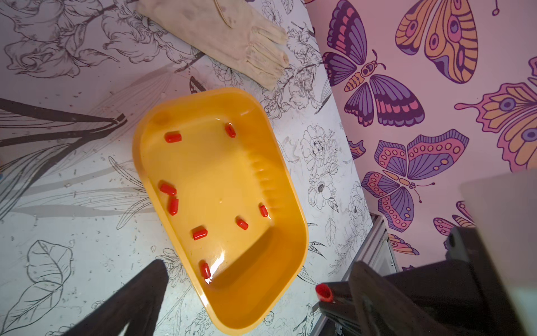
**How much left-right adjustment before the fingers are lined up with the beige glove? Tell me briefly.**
Probably 6.1 cm to the left.

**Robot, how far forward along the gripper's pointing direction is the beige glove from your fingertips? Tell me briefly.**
Looks like 30.0 cm.

